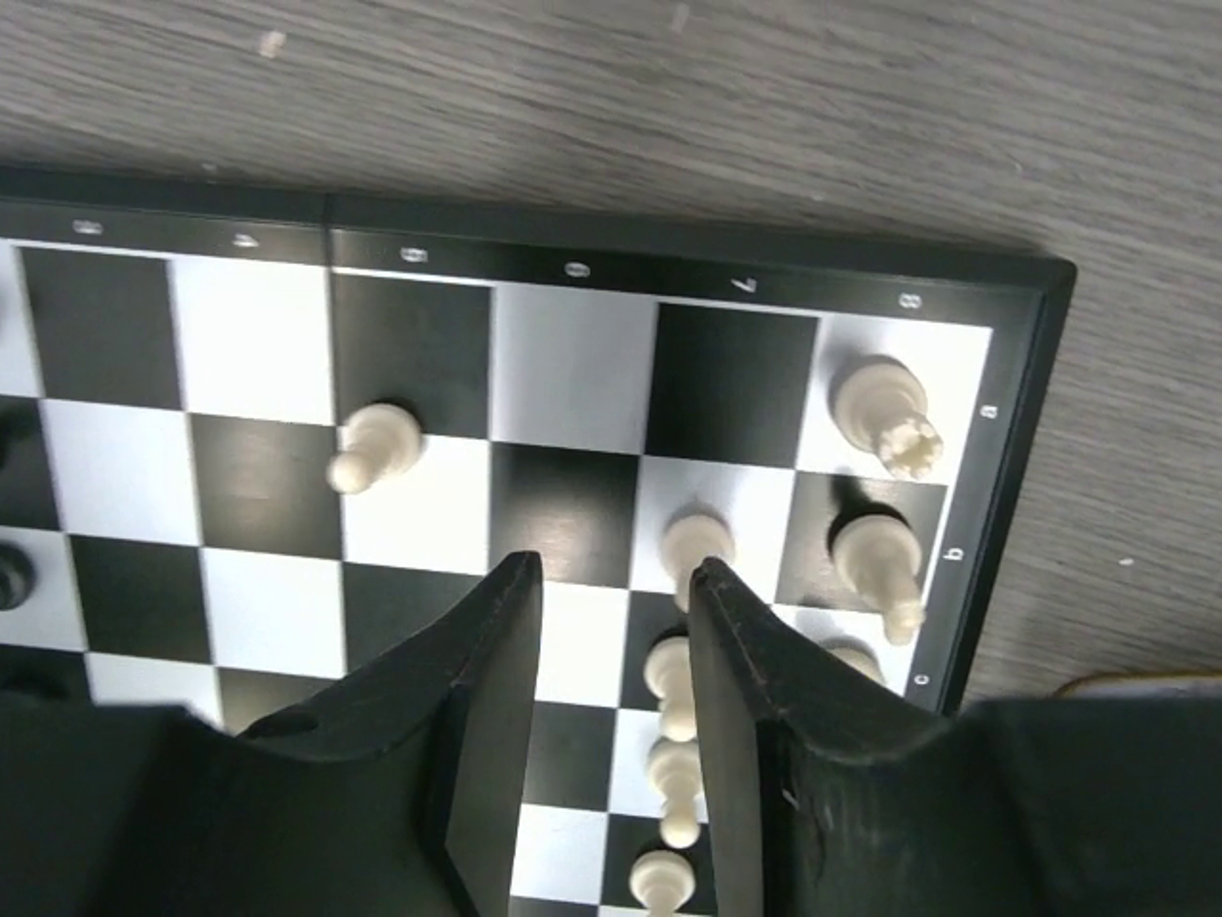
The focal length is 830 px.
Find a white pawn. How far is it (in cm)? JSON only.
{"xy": [699, 539], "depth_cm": 17.3}
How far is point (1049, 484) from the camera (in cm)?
18.5
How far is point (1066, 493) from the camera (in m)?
0.185
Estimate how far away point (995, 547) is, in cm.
17.3
